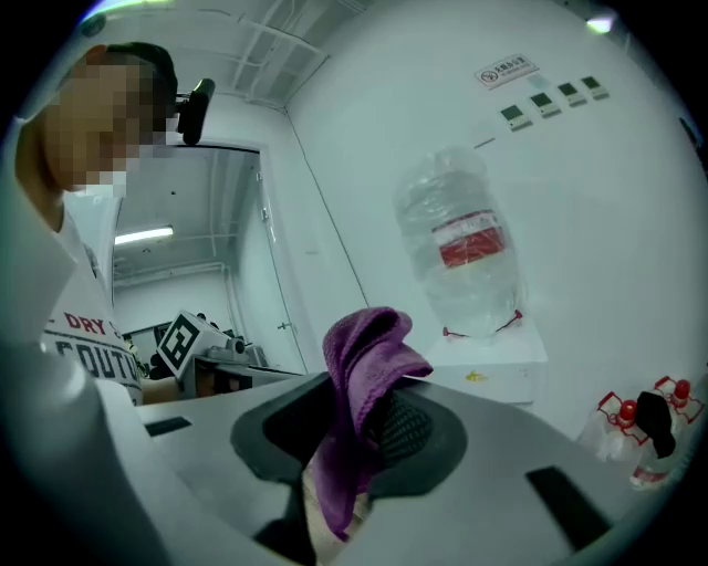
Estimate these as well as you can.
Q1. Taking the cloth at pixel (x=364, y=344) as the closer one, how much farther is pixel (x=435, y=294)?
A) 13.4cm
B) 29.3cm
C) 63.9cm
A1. B)

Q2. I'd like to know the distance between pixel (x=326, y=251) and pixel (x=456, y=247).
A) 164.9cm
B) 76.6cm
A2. B)

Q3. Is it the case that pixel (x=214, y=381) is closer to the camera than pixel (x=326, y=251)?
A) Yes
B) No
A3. A)

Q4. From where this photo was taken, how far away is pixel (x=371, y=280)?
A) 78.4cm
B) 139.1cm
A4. A)

